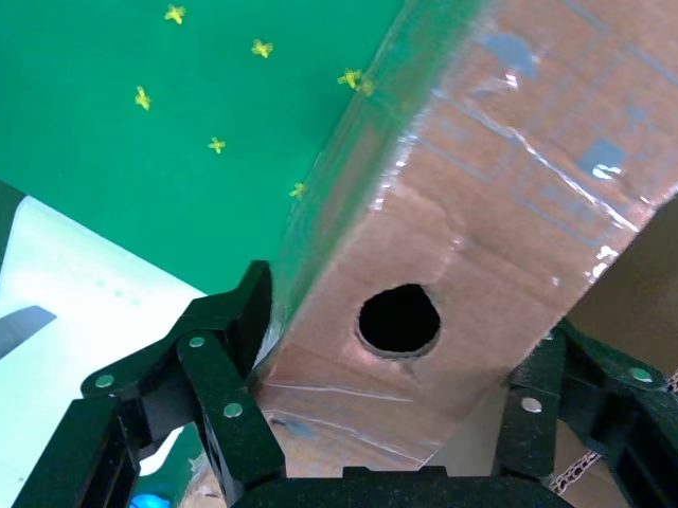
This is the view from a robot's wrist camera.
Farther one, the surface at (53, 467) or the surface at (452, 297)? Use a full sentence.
Of the surface at (53, 467) and the surface at (452, 297), the camera is farther from the surface at (452, 297).
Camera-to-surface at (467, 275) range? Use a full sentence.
Seen from the camera, the surface at (467, 275) lies at a depth of 9.6 centimetres.
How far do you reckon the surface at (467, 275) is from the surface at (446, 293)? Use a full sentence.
The surface at (467, 275) and the surface at (446, 293) are 0.6 centimetres apart.
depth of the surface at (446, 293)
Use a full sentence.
The surface at (446, 293) has a depth from the camera of 9.8 centimetres.
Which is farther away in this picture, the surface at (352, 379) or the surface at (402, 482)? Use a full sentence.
Looking at the surface at (352, 379) and the surface at (402, 482), the one further back is the surface at (352, 379).
